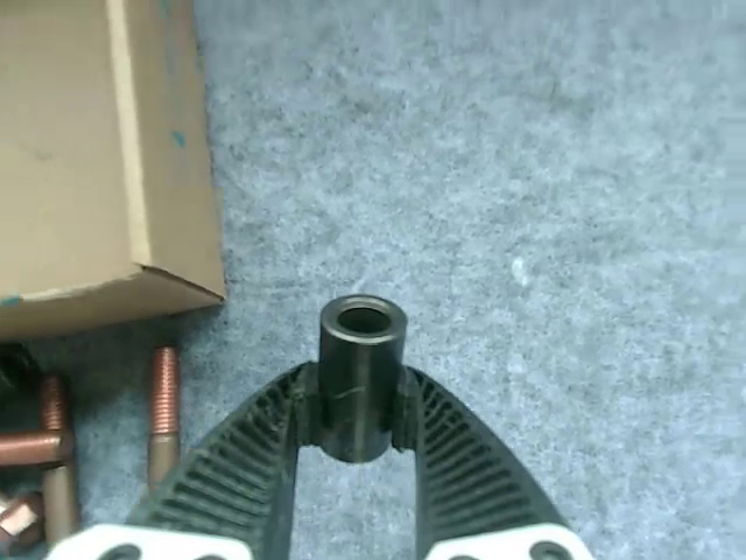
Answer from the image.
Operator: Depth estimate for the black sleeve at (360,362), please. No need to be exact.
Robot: 11 cm
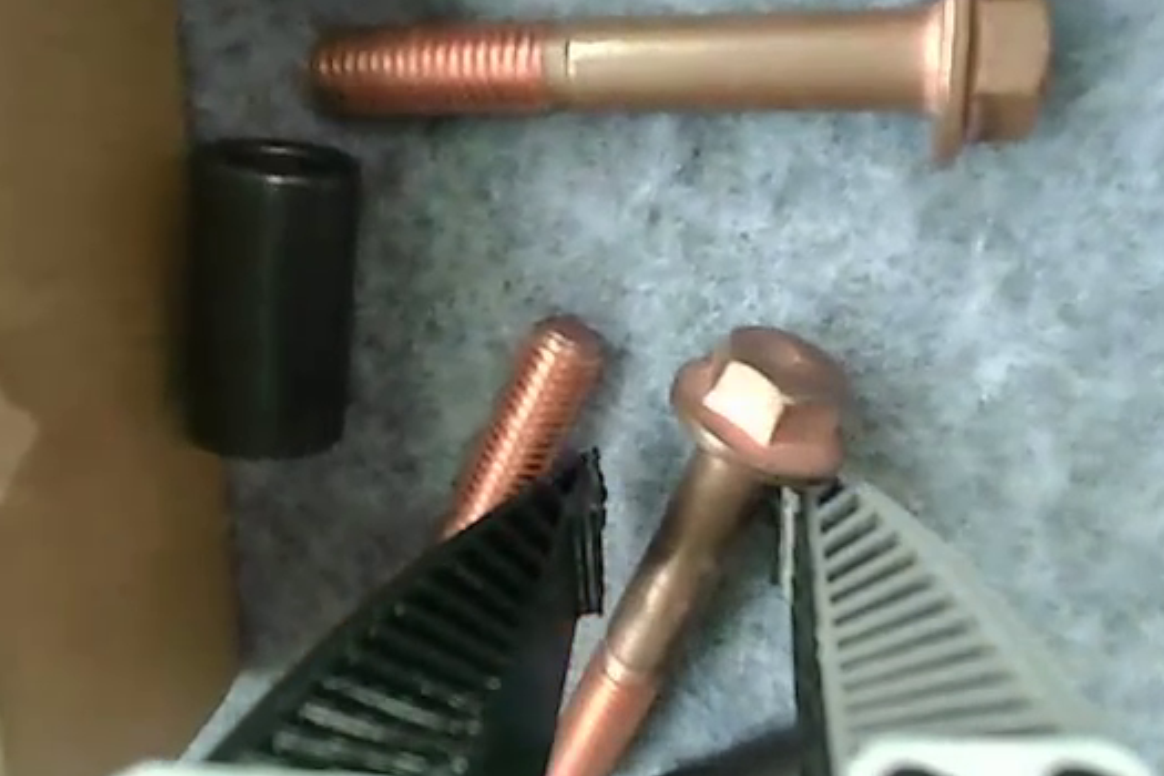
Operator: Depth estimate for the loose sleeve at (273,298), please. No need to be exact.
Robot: 11 cm
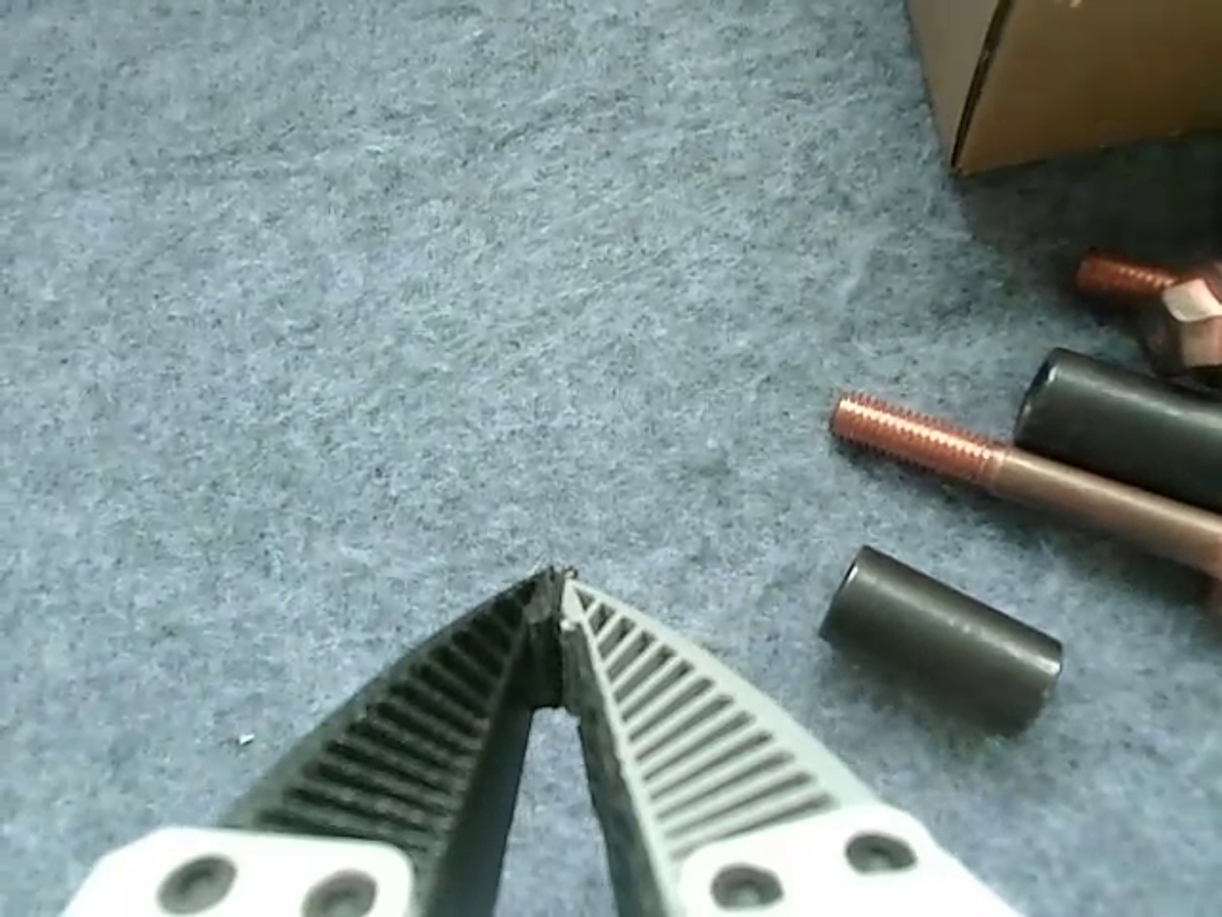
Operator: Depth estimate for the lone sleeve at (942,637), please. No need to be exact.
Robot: 14 cm
